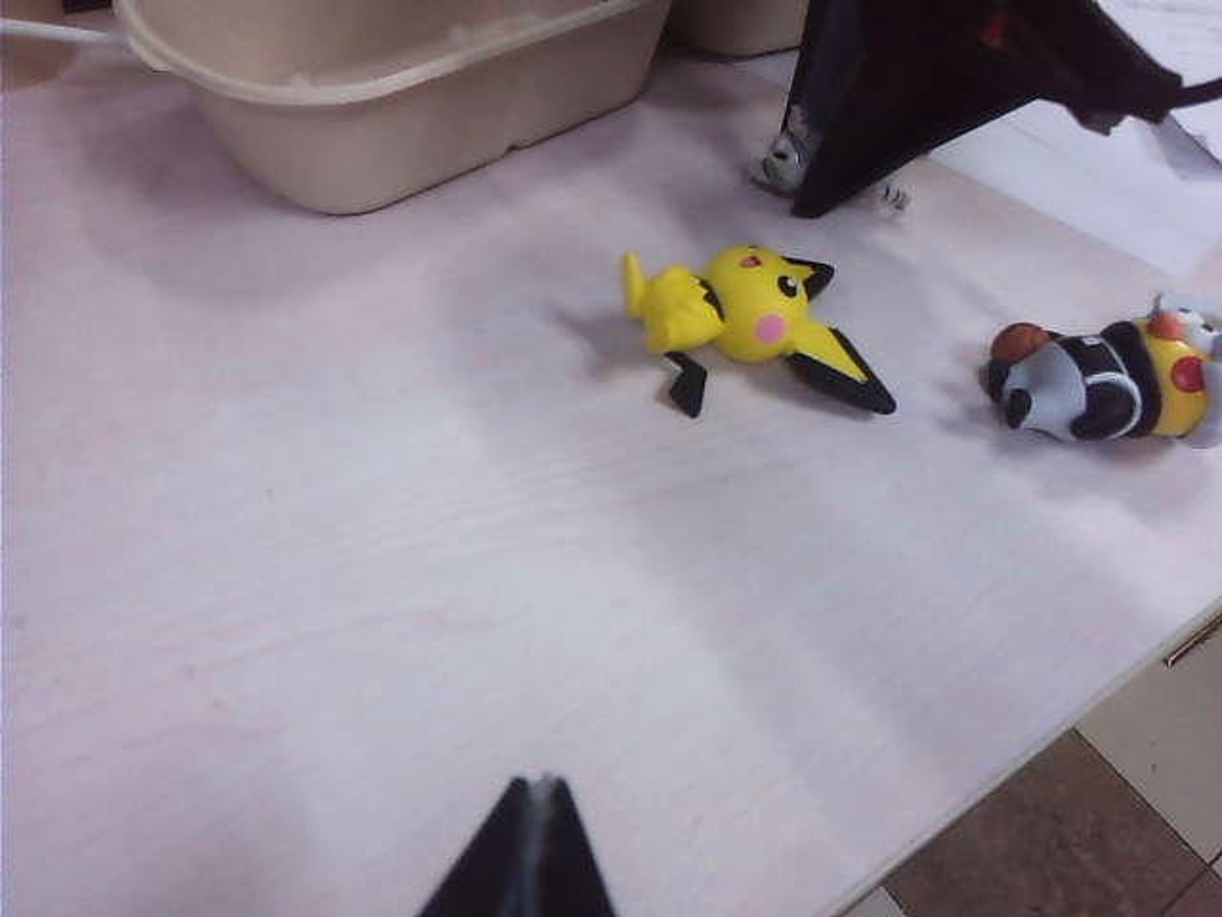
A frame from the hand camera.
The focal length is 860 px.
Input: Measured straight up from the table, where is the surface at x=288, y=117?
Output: Around 4.0 cm.
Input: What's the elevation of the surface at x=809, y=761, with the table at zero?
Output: Around 0.0 cm.
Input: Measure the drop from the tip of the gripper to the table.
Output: Around 7.1 cm.
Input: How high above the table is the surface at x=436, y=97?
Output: Around 3.5 cm.
